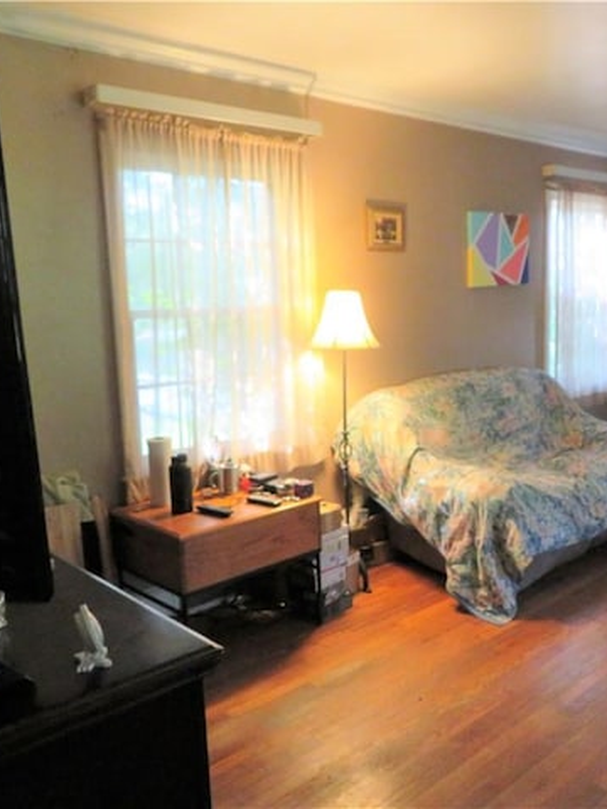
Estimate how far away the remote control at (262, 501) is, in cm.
302.3
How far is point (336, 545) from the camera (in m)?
3.203
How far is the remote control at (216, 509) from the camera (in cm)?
290.0
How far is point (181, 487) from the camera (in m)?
2.904
